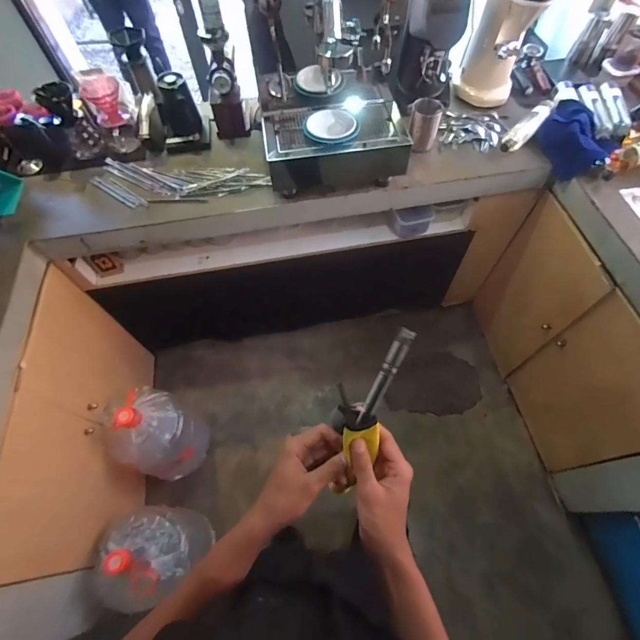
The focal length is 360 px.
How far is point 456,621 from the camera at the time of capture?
1.324 m

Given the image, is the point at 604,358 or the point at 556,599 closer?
the point at 604,358

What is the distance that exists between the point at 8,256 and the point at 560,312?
1.809 meters

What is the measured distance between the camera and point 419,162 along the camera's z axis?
1182 millimetres

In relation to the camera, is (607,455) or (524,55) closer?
(607,455)

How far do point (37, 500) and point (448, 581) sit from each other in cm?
144.4

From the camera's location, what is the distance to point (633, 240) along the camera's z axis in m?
1.081

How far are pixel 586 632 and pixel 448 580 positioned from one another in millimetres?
458

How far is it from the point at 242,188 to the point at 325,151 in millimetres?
293

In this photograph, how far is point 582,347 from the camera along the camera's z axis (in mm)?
1217

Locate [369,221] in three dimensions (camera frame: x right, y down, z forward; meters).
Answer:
(0.196, -0.389, 1.404)

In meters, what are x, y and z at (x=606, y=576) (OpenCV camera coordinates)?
(1.034, 0.926, 1.283)

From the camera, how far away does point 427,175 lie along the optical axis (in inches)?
44.93

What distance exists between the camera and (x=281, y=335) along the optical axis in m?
1.876

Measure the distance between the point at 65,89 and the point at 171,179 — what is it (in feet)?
1.308

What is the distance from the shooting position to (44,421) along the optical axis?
1015 mm

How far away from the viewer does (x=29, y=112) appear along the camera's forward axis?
1.127 meters

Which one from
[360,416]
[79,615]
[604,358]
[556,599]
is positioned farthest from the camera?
[556,599]

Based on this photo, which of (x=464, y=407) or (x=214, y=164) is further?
(x=464, y=407)

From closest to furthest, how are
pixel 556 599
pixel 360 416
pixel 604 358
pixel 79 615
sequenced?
1. pixel 360 416
2. pixel 79 615
3. pixel 604 358
4. pixel 556 599

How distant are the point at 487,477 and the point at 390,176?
52.34 inches

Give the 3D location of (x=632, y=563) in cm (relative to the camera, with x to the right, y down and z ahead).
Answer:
(104.1, 81.2, 118.3)

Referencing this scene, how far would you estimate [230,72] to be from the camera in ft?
3.737
